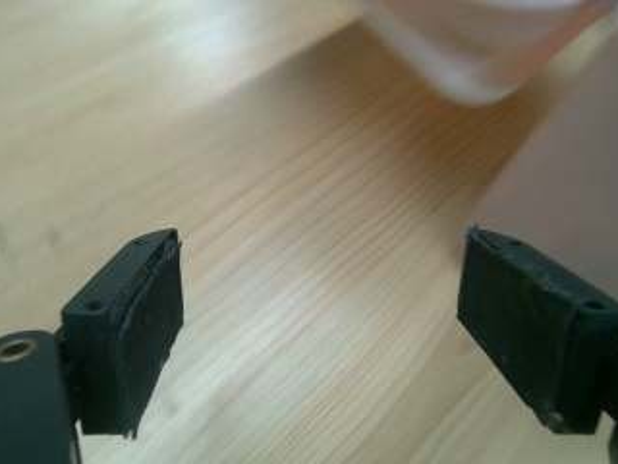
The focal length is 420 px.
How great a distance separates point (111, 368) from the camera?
65 mm

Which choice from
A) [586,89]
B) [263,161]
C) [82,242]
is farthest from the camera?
[263,161]

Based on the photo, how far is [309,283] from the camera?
203 millimetres

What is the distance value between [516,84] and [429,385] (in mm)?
127

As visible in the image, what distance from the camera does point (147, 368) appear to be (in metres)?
0.077

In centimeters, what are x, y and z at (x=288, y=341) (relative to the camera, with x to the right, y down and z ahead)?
(-0.9, 4.9, 18.7)

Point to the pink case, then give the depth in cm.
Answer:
(487,49), 15.0 cm

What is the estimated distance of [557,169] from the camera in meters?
0.157

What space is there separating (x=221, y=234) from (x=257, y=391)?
0.078 metres

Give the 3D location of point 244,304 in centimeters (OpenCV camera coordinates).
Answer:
(-3.0, 3.4, 19.3)

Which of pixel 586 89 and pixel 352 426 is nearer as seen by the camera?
pixel 586 89

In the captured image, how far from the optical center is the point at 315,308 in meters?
0.197

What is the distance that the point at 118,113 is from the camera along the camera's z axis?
24.1 centimetres

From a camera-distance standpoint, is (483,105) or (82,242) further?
(483,105)

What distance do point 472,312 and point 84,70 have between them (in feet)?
0.882

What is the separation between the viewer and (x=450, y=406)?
0.600 ft

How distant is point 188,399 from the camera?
0.168m

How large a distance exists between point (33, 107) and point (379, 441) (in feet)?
0.843
